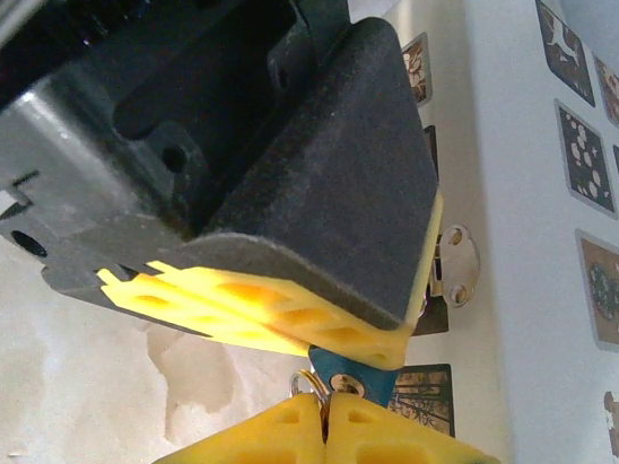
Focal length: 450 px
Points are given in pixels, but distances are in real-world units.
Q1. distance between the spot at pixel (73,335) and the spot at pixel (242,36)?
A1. 4 in

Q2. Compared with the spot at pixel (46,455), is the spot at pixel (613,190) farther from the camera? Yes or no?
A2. yes

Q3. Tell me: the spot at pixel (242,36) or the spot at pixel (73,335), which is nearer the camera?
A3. the spot at pixel (242,36)

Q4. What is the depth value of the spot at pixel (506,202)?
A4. 5 in

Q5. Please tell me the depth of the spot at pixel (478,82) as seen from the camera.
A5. 5 in

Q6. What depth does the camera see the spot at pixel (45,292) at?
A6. 5 in

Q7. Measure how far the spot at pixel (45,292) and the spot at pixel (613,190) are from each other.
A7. 8 in

